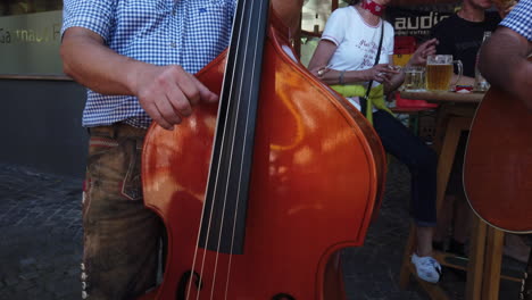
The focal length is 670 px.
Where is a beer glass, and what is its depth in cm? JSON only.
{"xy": [441, 72], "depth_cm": 342.5}
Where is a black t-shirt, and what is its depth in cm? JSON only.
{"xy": [463, 38], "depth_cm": 432.9}
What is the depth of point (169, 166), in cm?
226.5
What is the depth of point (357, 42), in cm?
406.0
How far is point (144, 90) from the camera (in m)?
1.975
